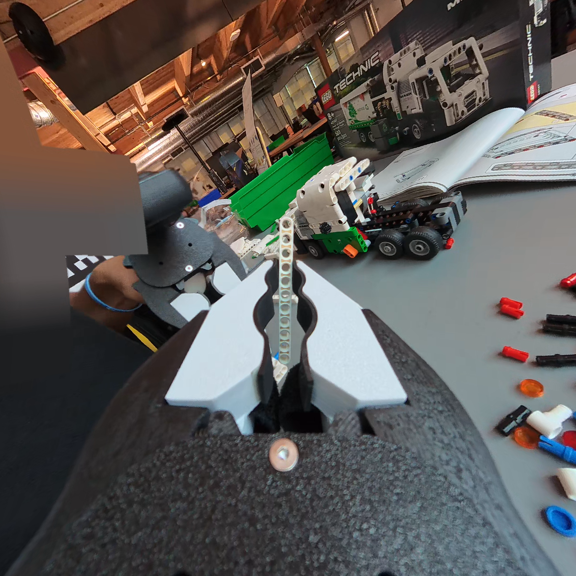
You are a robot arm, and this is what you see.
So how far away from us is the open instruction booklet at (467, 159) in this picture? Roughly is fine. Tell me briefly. 294 mm, roughly.
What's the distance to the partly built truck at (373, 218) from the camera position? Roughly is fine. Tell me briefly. 283 mm, roughly.
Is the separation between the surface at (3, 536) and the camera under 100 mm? no
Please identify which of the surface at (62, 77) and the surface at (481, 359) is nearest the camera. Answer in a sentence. The surface at (481, 359) is the nearer one.
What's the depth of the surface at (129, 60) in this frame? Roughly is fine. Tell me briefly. Close to 3118 mm.
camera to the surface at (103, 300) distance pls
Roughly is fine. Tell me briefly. Close to 276 mm.
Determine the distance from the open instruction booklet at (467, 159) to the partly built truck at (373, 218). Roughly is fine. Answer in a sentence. They're about 140 mm apart.
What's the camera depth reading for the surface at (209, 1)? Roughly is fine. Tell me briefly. Roughly 3251 mm from the viewpoint.
